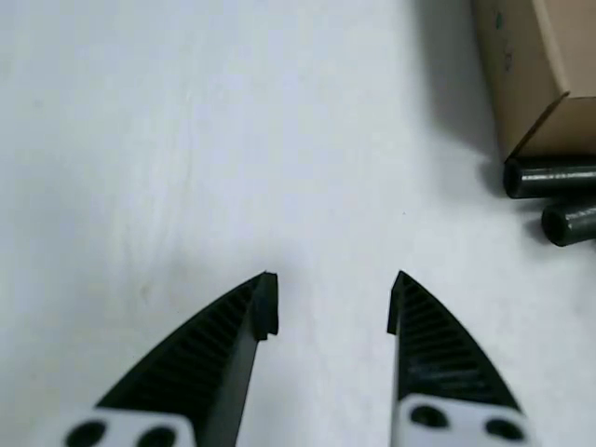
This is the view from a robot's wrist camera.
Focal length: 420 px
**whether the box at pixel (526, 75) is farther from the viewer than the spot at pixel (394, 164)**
no

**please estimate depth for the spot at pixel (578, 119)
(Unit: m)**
0.168 m

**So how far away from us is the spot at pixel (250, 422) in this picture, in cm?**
16.6 cm

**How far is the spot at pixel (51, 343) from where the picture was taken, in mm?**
182 mm

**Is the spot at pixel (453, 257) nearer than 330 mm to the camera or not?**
yes

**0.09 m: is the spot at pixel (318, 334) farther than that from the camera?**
yes

